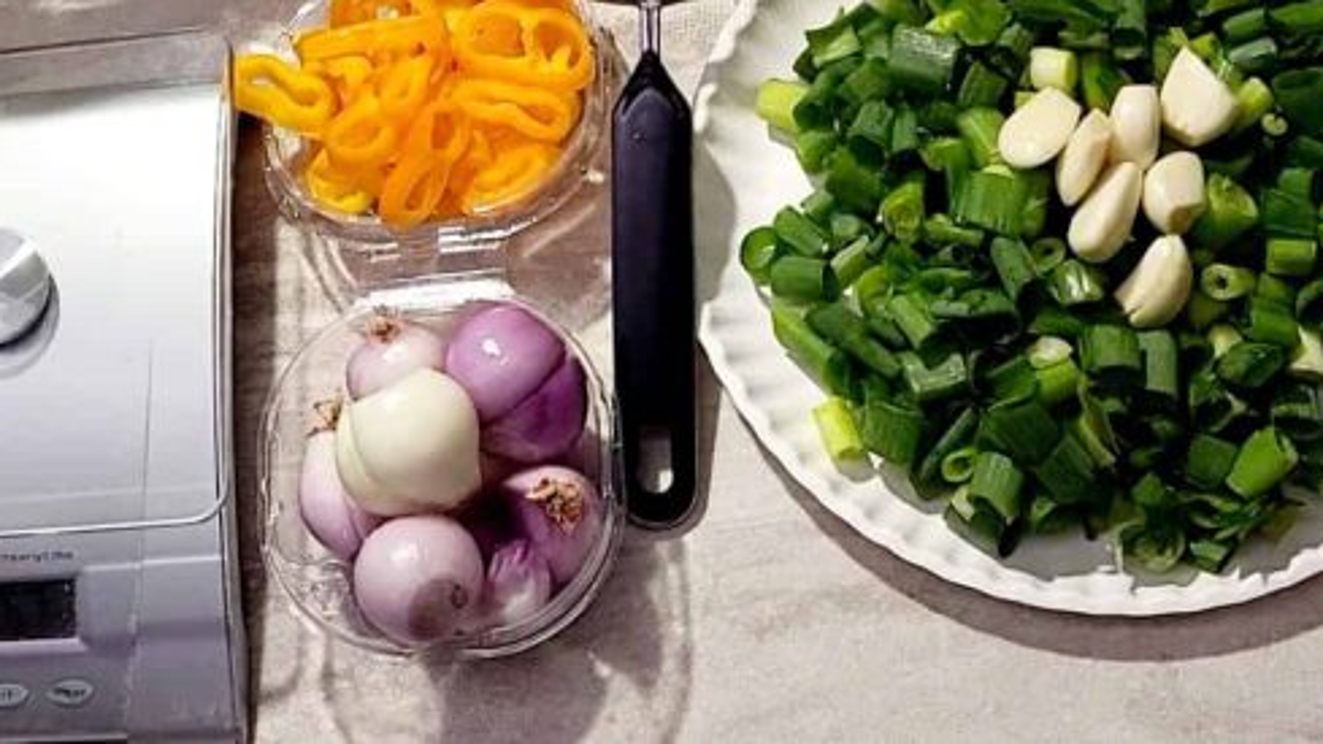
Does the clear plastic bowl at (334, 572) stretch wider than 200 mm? nope
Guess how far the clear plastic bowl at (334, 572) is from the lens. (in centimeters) 89.0 cm
